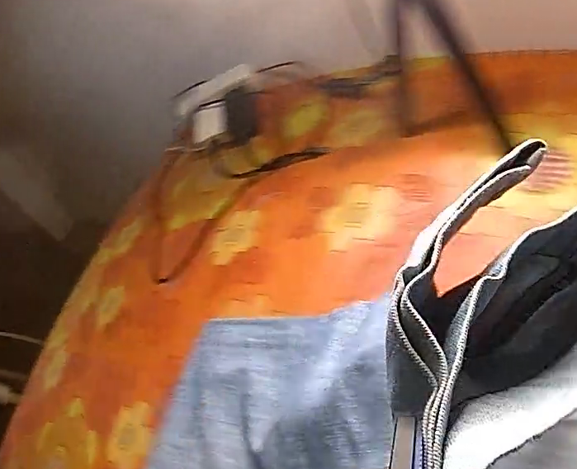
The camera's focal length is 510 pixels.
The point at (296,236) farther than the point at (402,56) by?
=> 6.8cm
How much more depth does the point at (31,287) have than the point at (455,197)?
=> 144.1cm
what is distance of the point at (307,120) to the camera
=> 60.7cm
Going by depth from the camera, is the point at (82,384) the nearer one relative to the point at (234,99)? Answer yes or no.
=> yes
